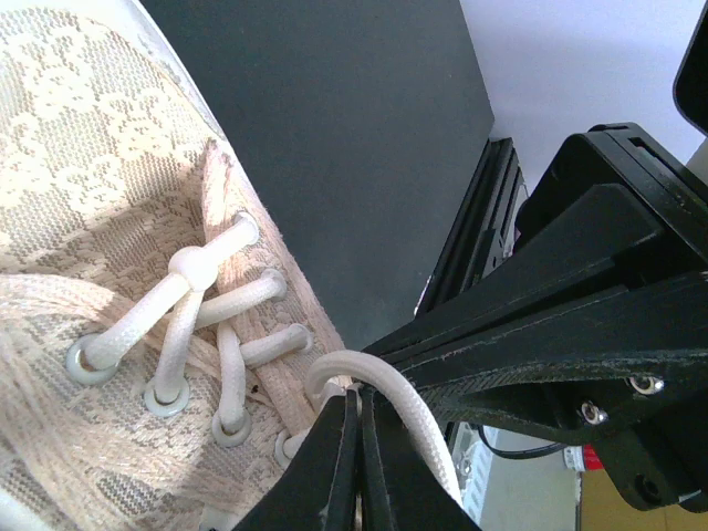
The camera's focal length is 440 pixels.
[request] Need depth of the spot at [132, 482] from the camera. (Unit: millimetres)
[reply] 79
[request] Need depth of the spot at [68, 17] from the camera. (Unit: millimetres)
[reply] 80
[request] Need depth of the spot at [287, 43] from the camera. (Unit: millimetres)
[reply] 212
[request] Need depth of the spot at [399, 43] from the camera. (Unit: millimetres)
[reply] 325
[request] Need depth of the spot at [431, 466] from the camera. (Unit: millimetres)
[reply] 75
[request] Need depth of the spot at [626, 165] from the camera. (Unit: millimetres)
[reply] 114
